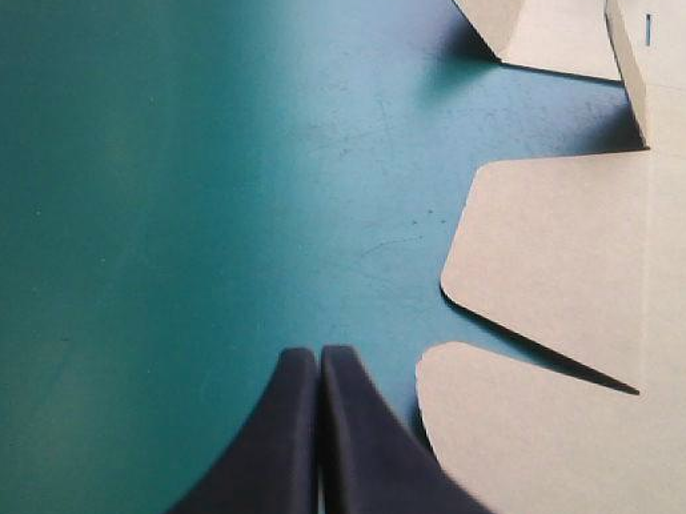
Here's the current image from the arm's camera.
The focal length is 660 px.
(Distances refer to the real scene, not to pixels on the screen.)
As the crow flies, point column 109, row 369 to point column 88, row 77 is 28.1 centimetres.
Between point column 80, row 474 and point column 95, row 184, the distance is 19.7 centimetres.
As the crow flies, point column 51, row 65 to point column 35, row 304 is 25.6 centimetres.
Seen from the camera, of point column 80, row 474 and point column 88, row 77 the further one is point column 88, row 77.
Along the camera's viewing axis, point column 35, row 304 is 34.0 centimetres out.
